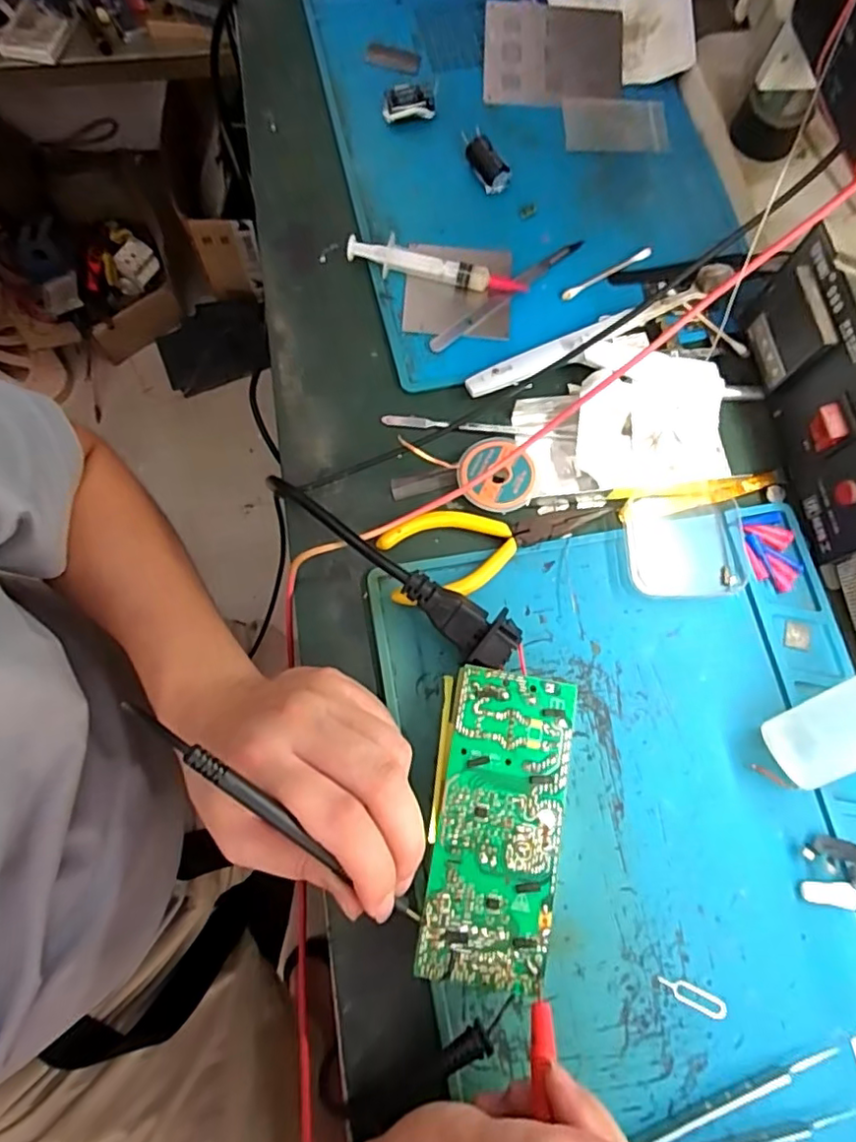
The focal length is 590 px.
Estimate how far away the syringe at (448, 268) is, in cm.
37.5
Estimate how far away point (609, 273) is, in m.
0.385
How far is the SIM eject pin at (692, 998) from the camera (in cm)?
27.4
